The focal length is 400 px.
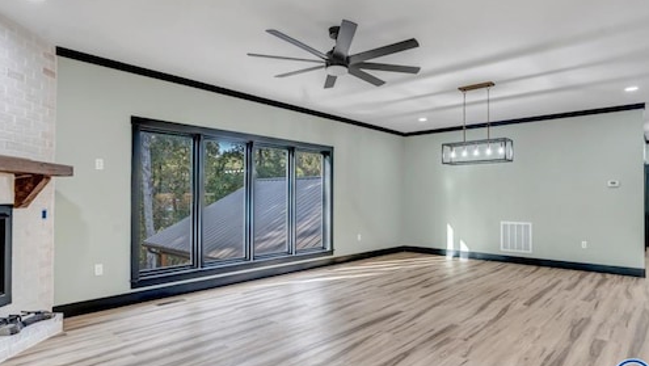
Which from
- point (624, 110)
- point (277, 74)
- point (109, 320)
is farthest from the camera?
point (624, 110)

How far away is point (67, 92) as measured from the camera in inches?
175

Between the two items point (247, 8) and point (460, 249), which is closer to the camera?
point (247, 8)

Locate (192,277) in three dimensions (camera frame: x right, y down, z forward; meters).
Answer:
(-1.72, 1.23, 5.44)

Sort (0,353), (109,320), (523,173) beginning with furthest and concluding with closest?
(523,173)
(109,320)
(0,353)

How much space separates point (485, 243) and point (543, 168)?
5.91 feet

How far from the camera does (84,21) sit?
3.73 metres

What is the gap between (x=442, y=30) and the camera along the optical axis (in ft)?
11.9

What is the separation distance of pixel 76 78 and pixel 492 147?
16.6 feet

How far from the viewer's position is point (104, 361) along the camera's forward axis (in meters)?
3.26

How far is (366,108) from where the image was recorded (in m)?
6.84

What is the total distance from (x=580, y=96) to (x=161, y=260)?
6.32 m

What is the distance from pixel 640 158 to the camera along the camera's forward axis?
6.10m

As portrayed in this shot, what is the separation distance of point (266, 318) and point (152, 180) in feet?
7.65

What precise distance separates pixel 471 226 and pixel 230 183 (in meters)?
4.87

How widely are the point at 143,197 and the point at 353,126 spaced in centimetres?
420

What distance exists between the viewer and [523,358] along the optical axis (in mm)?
3061

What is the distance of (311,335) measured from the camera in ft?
12.2

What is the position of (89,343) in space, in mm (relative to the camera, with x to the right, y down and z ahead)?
(-2012, 1378, 3649)

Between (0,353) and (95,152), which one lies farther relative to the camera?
(95,152)

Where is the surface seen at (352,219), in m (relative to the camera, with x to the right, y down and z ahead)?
(0.55, 0.71, 7.89)

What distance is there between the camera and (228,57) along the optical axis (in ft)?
14.8

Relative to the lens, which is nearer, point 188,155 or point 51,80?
point 51,80
